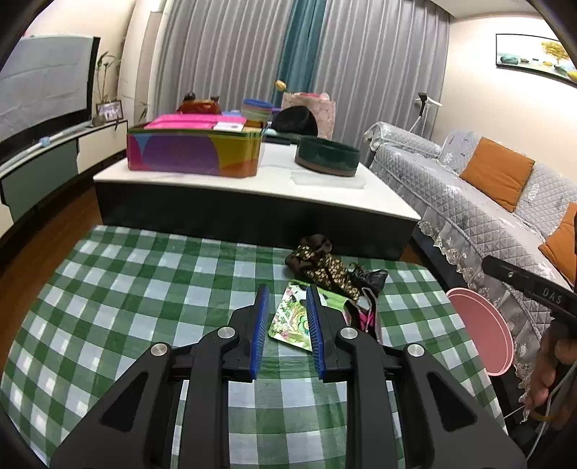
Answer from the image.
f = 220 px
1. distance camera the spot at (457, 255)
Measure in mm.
Approx. 718mm.
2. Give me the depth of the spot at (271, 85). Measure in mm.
Approx. 1686mm.
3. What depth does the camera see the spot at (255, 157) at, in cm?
Approx. 33.2cm.
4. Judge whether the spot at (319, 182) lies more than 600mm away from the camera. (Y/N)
N.
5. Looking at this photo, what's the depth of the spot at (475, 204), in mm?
Approx. 651mm.
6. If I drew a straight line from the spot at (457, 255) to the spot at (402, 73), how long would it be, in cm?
Approx. 200.4cm.
